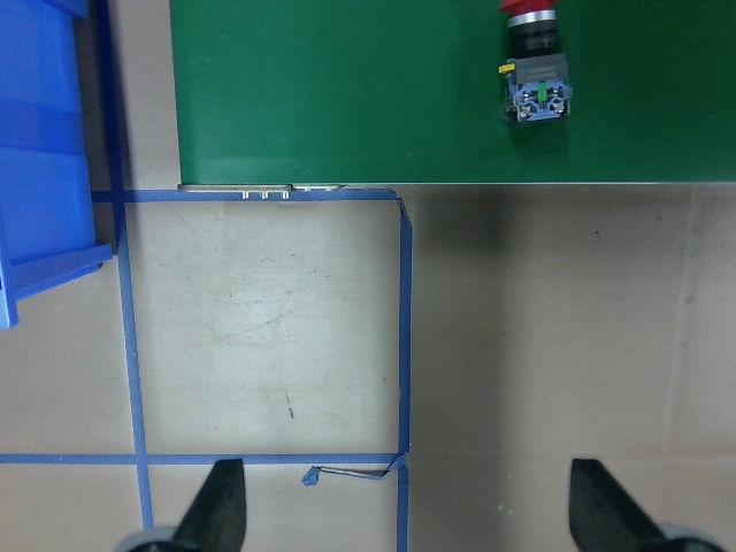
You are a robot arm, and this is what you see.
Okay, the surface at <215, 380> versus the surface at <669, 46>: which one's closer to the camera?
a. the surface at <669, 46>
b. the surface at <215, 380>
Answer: a
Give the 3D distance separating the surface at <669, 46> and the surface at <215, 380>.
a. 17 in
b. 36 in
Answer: a
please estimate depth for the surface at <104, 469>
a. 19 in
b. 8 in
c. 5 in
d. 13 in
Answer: a
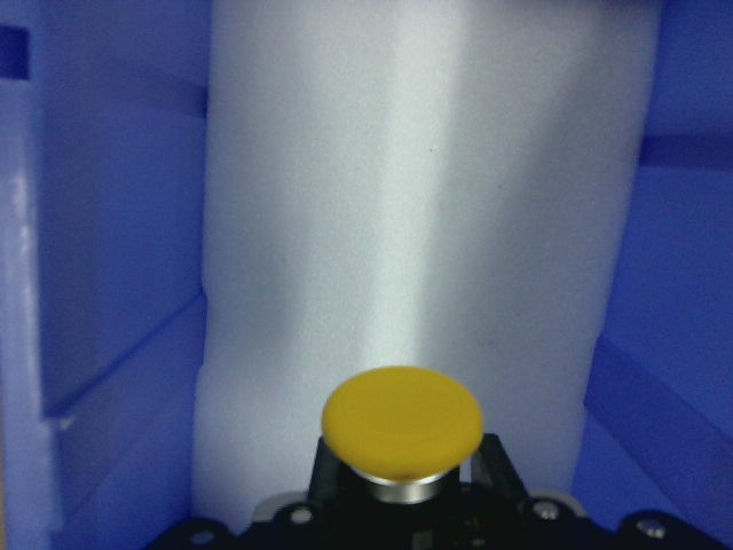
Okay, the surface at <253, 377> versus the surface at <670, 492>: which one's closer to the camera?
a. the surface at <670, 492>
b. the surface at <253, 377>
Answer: a
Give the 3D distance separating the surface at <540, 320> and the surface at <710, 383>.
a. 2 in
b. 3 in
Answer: b
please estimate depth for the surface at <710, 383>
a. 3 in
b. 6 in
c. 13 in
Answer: b
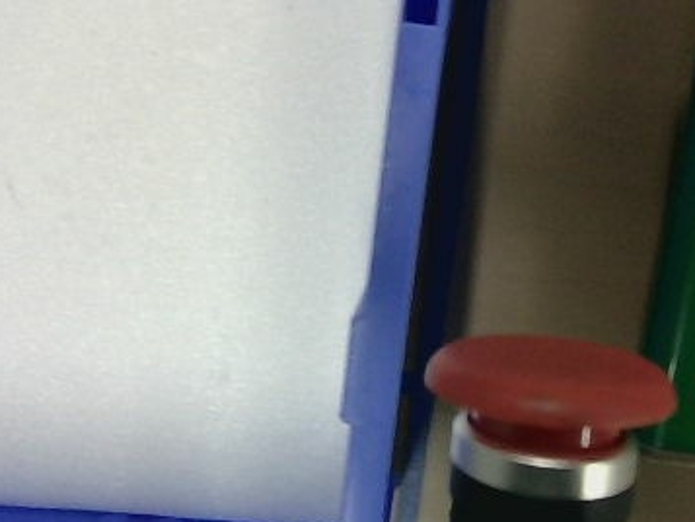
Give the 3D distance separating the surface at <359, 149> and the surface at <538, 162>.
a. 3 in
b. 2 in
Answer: a
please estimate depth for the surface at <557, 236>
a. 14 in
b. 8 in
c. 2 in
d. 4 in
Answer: a
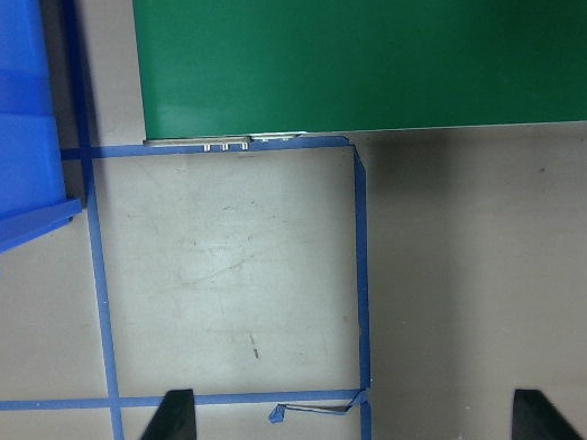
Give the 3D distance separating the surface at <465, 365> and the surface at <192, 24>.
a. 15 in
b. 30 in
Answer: a
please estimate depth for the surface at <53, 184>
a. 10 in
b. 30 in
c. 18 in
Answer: c
